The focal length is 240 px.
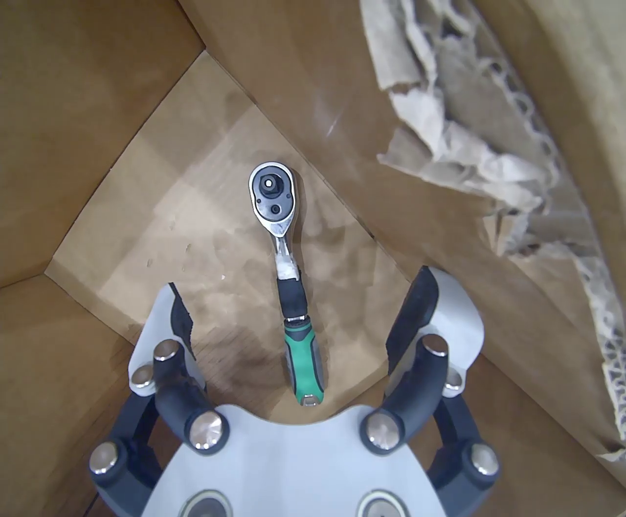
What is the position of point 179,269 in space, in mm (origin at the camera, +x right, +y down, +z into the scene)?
(-102, 12, 187)

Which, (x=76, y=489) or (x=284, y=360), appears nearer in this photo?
(x=76, y=489)

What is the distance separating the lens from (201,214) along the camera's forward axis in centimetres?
17.6

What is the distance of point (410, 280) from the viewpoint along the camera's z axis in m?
0.19

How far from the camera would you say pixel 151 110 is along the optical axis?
148mm

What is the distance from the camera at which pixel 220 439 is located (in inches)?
2.08

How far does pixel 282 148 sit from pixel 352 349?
18.0 centimetres

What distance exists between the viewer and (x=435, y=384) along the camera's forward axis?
0.07 meters

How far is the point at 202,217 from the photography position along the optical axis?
0.18 m

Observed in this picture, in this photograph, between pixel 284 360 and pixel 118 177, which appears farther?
pixel 284 360

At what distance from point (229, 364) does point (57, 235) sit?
171 mm

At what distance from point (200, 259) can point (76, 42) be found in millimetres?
138

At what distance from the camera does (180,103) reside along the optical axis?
0.15 metres

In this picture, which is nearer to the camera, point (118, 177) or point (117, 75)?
point (117, 75)

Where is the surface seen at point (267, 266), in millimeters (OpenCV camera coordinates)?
(-32, 10, 190)

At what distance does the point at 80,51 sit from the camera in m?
0.09

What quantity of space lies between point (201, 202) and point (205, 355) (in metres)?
0.14
